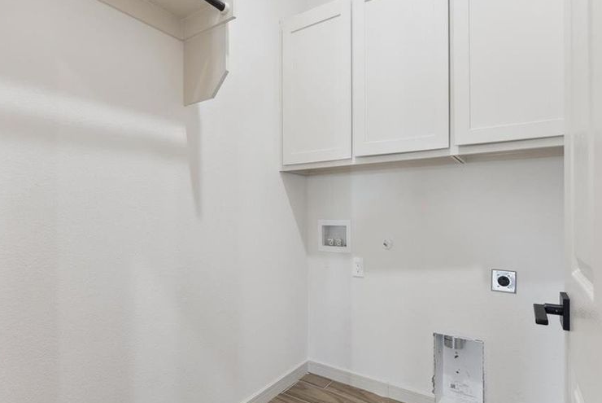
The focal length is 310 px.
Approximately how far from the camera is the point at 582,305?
586 millimetres

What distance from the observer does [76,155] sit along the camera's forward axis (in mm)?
1147

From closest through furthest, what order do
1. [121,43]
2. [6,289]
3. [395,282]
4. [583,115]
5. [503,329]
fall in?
[583,115] → [6,289] → [121,43] → [503,329] → [395,282]

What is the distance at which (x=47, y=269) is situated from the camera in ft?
3.48

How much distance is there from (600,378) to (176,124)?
156cm

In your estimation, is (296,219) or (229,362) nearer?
(229,362)

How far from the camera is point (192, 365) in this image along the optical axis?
148 centimetres

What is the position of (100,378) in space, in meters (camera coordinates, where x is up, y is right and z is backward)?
(-0.65, -0.74, -1.18)

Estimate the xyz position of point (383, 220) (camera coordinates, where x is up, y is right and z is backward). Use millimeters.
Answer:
(-121, 527, -1950)

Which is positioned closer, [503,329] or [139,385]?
[139,385]

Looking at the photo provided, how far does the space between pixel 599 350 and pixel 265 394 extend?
5.87ft

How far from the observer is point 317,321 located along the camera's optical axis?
2.19 m

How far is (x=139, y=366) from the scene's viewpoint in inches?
50.7

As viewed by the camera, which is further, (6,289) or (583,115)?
(6,289)

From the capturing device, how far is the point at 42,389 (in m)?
1.03

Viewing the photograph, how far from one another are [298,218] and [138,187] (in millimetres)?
1092

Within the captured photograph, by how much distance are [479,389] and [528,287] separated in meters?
0.64

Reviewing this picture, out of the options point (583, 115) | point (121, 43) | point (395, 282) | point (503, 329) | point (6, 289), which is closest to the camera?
point (583, 115)

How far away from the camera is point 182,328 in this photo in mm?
1450

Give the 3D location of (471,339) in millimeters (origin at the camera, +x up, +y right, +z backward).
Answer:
(-766, 945, -1649)

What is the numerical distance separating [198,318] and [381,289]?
3.56 feet

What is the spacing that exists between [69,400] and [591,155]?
1.60m

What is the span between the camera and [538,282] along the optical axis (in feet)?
4.80
